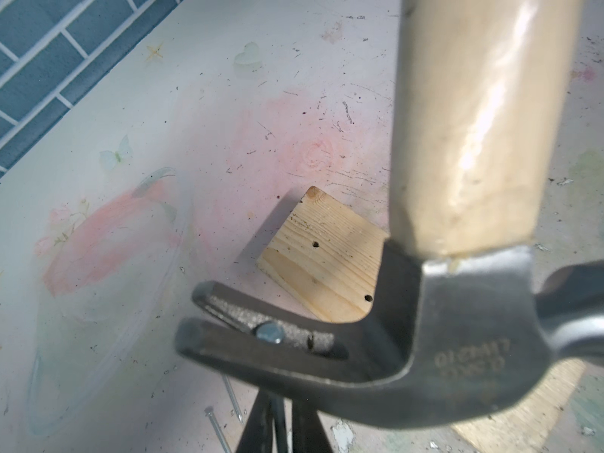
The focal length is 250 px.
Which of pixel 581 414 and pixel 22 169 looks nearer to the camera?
pixel 581 414

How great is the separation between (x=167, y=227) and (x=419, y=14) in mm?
266

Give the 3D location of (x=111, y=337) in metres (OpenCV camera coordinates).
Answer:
(-0.184, 0.100, 0.225)

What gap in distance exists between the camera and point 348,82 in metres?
0.289

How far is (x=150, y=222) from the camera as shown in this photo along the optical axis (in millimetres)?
259

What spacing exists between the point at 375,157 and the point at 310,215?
0.101m

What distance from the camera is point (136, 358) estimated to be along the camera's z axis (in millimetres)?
218

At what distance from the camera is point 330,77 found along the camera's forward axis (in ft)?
0.962

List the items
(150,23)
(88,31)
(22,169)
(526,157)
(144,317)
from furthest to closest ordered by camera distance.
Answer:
(150,23) → (88,31) → (22,169) → (144,317) → (526,157)

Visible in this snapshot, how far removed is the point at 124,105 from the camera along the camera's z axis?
1.023 ft

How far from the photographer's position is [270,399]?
7.9cm

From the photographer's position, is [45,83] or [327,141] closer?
[327,141]

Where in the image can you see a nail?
(270, 332)

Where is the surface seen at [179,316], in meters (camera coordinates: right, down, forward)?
(-0.116, 0.080, 0.226)

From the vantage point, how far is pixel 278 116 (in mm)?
284

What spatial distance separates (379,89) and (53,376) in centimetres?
42.3

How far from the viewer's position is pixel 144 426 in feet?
0.654
